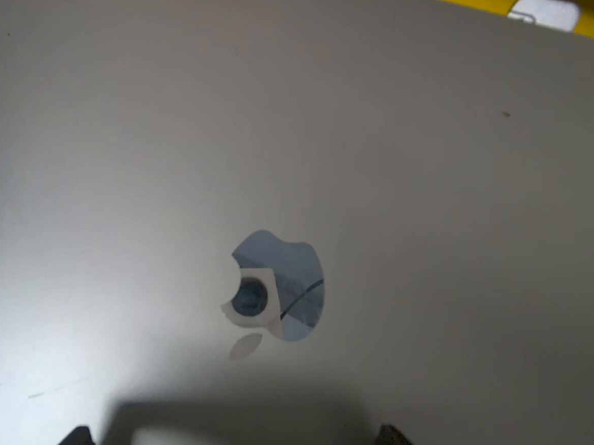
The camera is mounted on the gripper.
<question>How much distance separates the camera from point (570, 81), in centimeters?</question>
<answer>Maybe 13.8 cm.</answer>
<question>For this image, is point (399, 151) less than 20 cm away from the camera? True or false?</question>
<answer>true</answer>
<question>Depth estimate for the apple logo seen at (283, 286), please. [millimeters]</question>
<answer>About 104 mm from the camera.</answer>
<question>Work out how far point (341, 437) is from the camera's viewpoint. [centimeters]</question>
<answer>Approximately 9.9 cm.</answer>
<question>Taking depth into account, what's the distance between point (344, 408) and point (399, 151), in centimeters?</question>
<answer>Looks like 7.7 cm.</answer>
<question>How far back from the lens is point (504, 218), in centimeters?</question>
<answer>12.3 cm, roughly.</answer>
